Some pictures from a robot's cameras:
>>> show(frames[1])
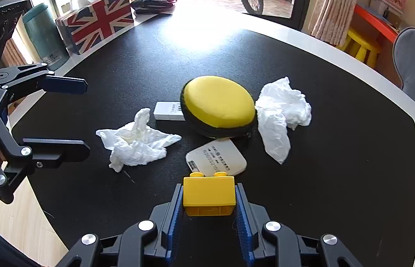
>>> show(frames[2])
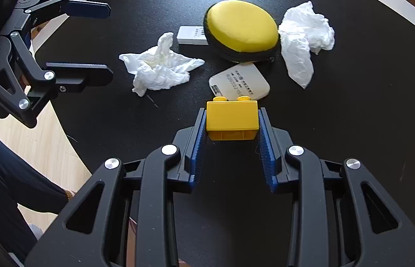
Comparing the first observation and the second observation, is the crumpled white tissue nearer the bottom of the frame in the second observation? no
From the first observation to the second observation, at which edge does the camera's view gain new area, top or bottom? bottom
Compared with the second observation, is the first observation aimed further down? no
